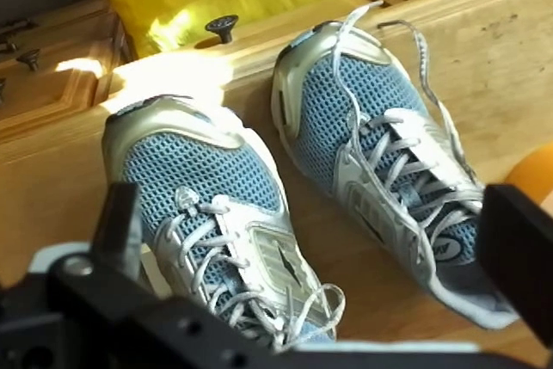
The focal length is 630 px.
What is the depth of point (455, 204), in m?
0.41
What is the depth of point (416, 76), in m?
0.48
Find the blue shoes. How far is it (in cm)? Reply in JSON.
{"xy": [205, 175], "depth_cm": 39.3}
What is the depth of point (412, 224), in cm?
41.4
